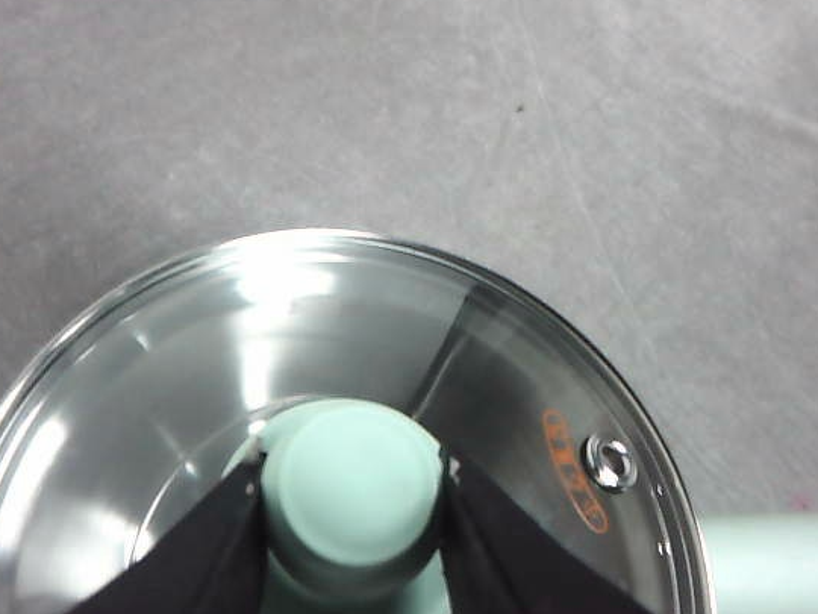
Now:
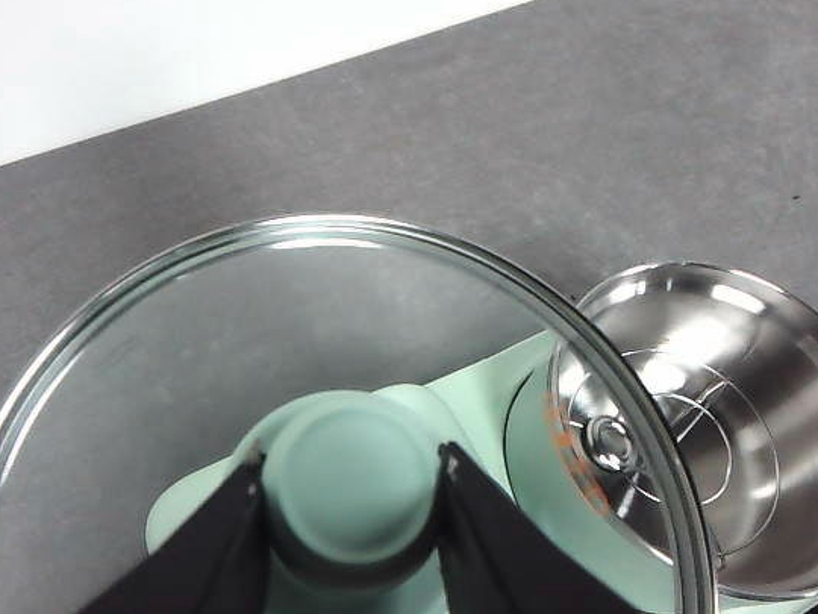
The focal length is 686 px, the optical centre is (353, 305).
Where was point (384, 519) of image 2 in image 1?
moved
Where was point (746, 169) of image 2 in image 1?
[453, 86]
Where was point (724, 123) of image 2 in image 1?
[419, 33]
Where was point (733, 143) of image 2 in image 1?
[433, 56]
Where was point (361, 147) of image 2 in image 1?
out of view
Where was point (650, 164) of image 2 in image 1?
[329, 104]
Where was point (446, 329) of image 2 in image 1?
hidden
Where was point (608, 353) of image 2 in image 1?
moved
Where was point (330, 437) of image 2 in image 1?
moved
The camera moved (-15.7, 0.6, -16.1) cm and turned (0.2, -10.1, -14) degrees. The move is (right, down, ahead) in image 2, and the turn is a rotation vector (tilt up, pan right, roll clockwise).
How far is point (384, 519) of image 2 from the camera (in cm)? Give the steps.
Same point in image 1: it moved, so can't triangulate
Depth ≈ 10.3 cm
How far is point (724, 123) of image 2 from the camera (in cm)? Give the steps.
Same point in image 1: (419, 33)
Lens distortion: small
Corrected for the turn = (419, 33) rotated by (-0.2, 10.1, 14) degrees = (611, 64)
Shift in x = 611 - 724 = -113 px
Pixels from centre = 611 - 353 = 258 px
Depth = (focal length · move right - pixels from centre · move ahead) / shift = (686 · (-15.7) - 258 · (-16.1)) / (-113) = (-10770.2 - (-4153.8)) / (-113) = -6616.4 / (-113) = 58.6 cm
